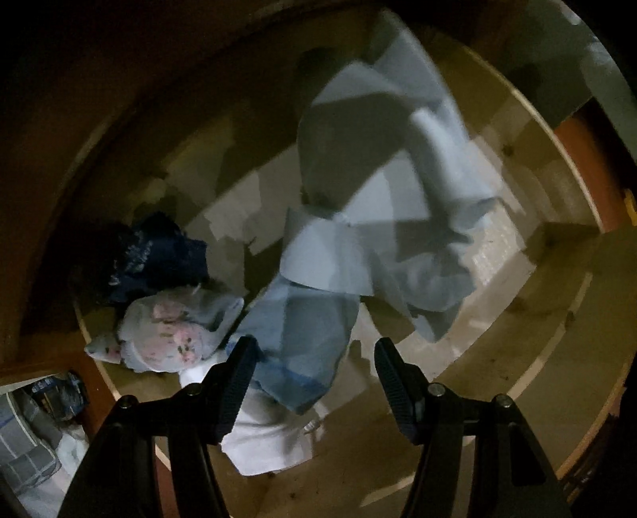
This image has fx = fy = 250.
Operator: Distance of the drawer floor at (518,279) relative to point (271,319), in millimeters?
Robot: roughly 200 mm
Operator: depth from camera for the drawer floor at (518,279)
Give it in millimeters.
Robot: roughly 157 mm
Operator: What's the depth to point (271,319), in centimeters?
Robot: roughly 11.6 cm
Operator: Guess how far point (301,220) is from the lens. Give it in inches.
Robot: roughly 4.5 in
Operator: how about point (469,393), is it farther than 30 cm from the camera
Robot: no
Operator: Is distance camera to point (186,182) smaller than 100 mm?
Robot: no
